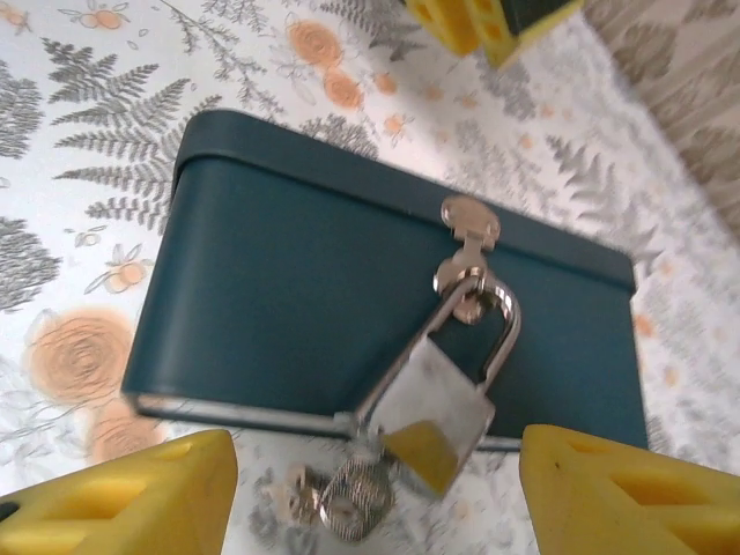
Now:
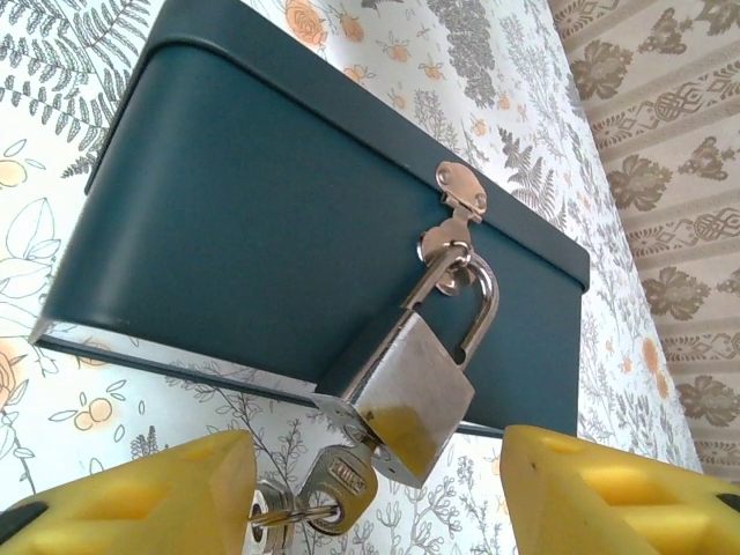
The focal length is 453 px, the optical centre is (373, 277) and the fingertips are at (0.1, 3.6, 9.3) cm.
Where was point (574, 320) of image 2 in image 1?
[623, 325]
